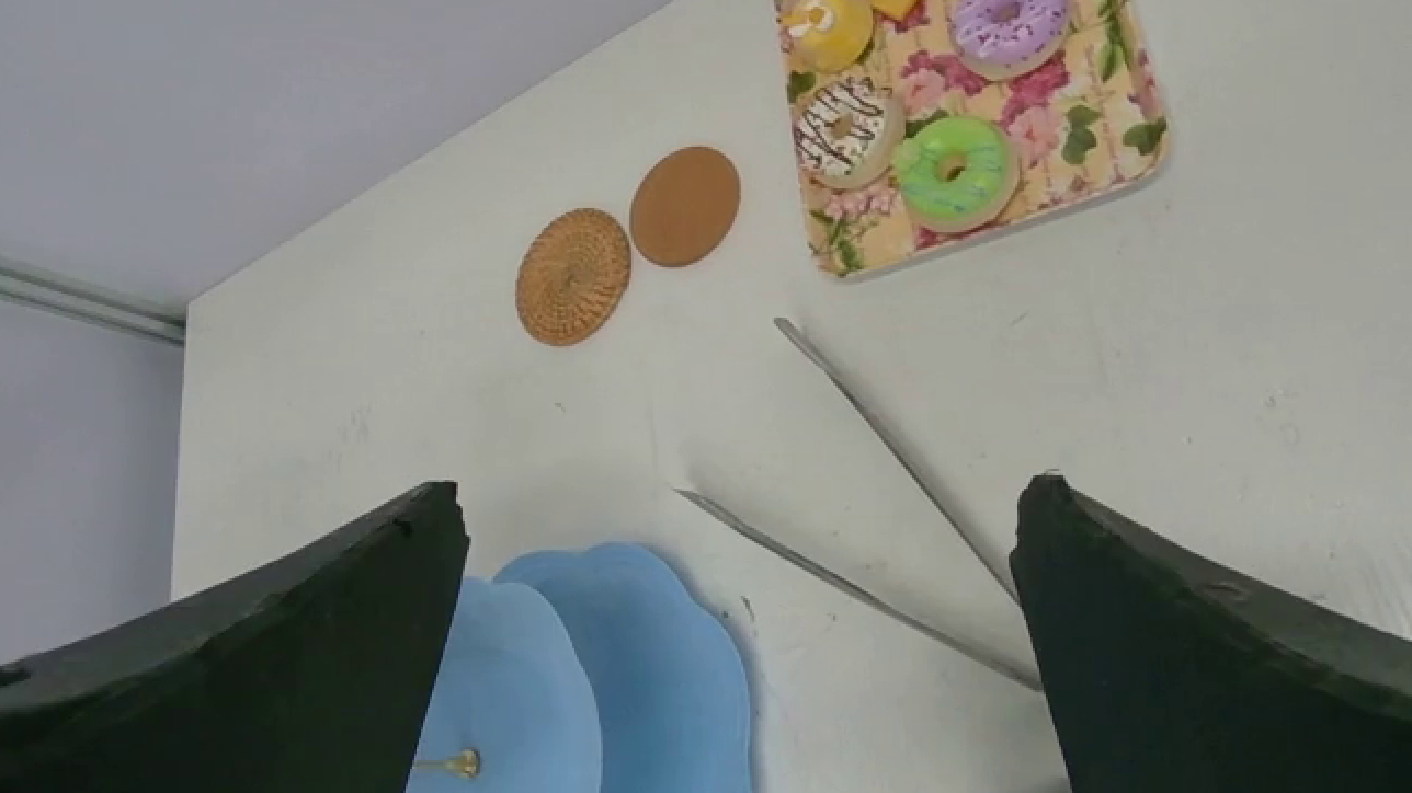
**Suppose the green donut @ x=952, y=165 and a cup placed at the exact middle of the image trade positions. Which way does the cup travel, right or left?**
Right.

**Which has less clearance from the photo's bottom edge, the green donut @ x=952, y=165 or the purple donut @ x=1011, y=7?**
The green donut.

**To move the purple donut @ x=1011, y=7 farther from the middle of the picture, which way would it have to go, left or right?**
Right.

